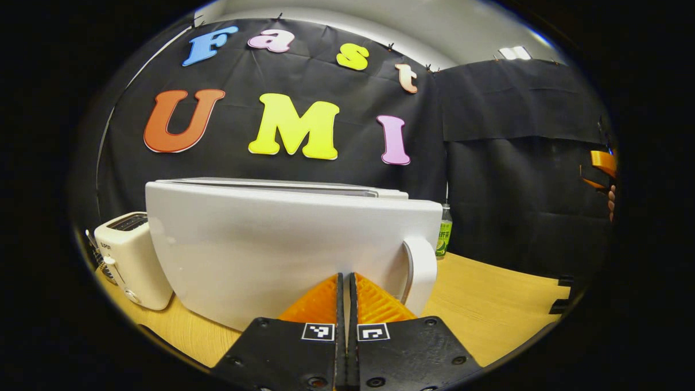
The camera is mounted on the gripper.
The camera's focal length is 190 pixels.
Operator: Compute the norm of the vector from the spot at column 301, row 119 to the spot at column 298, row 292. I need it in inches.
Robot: 26.1 in.
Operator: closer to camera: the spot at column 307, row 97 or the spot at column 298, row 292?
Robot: The spot at column 298, row 292.
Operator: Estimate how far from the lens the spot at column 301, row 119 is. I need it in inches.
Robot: 24.6 in.
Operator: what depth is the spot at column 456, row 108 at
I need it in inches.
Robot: 34.7 in.
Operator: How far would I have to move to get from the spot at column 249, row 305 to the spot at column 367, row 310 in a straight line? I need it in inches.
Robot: 4.7 in.
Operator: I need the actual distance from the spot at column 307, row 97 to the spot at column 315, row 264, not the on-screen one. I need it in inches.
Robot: 28.4 in.
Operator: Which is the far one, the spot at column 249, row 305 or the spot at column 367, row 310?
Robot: The spot at column 249, row 305.
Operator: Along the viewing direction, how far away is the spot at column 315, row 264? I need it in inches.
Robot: 5.2 in.
